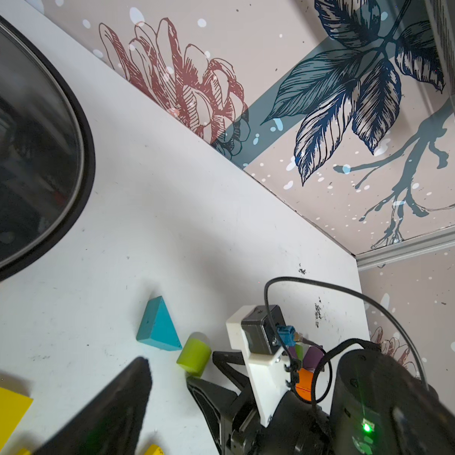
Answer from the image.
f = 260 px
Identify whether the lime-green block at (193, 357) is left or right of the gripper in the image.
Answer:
Easy: left.
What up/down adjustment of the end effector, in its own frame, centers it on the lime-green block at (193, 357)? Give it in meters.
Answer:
You'd move 0.178 meters down.
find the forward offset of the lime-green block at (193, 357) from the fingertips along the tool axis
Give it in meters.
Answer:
Around 0.137 meters to go.
